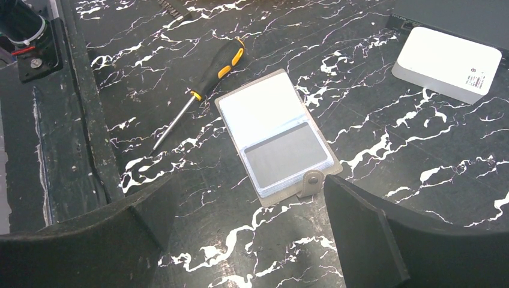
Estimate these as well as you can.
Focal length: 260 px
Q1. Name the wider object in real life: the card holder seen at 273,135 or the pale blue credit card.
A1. card holder

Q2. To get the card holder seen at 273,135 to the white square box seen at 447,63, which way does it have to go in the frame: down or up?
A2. up

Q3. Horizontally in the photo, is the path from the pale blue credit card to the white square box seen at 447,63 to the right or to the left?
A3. right

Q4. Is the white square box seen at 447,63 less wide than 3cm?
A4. no

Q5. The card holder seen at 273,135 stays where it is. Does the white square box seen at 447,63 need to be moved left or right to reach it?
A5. left

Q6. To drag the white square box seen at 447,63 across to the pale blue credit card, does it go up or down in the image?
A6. down

